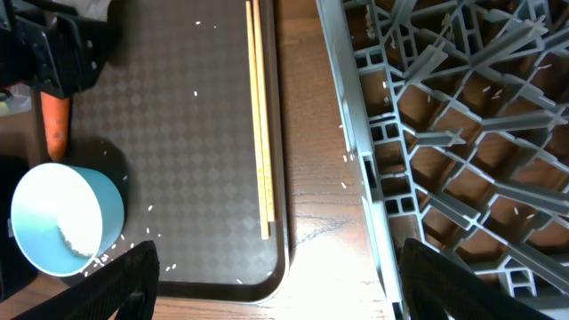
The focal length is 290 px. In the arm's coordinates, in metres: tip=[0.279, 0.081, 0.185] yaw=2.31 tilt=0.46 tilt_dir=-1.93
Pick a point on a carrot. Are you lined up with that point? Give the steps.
Carrot: pixel (54, 106)
Where the gripper would land: (325, 189)
Gap right in the picture ≈ -0.304 m
Gap up in the picture ≈ 0.086 m
Picture right, in the arm's axes = (cos(yaw), sin(yaw)) = (cos(2.31), sin(2.31)) = (-0.674, 0.739)
Picture up, in the arm's axes = (-sin(yaw), cos(yaw)) = (-0.739, -0.674)
Move = gap right × picture right + gap up × picture up = -0.304 × (-0.674, 0.739) + 0.086 × (-0.739, -0.674) = (0.141, -0.283) m
Goal = tip + move = (0.279, 0.081) + (0.141, -0.283) = (0.420, -0.202) m
Distance to move = √(0.141² + (-0.283)²) = 0.316 m
Lined up (within 0.02 m)? 0.316 ≥ 0.02, so no
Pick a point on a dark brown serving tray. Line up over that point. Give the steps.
Dark brown serving tray: pixel (163, 137)
Where the gripper would land: (325, 189)
Gap right in the picture ≈ -0.177 m
Gap up in the picture ≈ 0.052 m
Picture right, in the arm's axes = (cos(yaw), sin(yaw)) = (cos(2.31), sin(2.31)) = (-0.674, 0.739)
Picture up, in the arm's axes = (-sin(yaw), cos(yaw)) = (-0.739, -0.674)
Move = gap right × picture right + gap up × picture up = -0.177 × (-0.674, 0.739) + 0.052 × (-0.739, -0.674) = (0.081, -0.166) m
Goal = tip + move = (0.279, 0.081) + (0.081, -0.166) = (0.360, -0.085) m
Distance to move = √(0.081² + (-0.166)²) = 0.185 m
Lined up before moving (within 0.02 m)? 0.185 ≥ 0.02, so no
